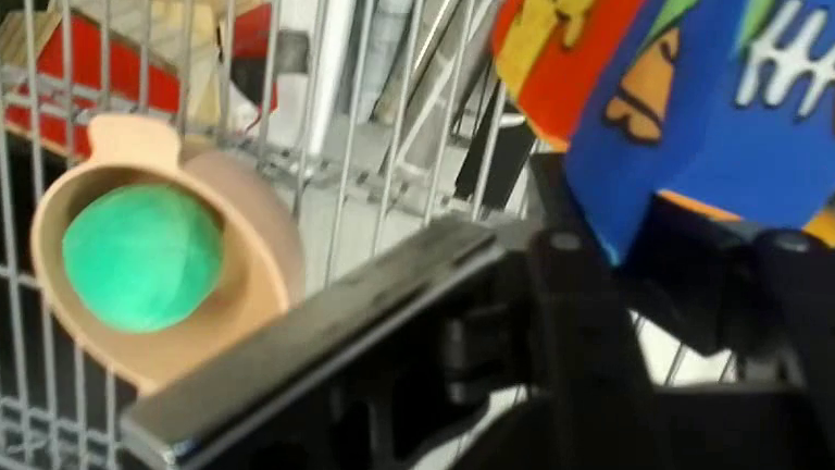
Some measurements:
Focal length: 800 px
distance from the green ball at 142,238 to the rainbow toy at 727,19 is roughly 10 in
Of the two, the green ball at 142,238 and the rainbow toy at 727,19, the one nearest the camera is the rainbow toy.
